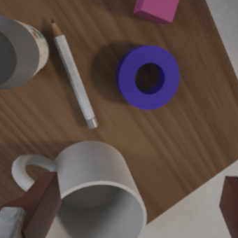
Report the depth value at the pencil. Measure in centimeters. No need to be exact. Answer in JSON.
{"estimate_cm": 24}
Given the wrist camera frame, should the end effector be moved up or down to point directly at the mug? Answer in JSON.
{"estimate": "down"}
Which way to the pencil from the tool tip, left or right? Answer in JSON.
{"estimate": "left"}
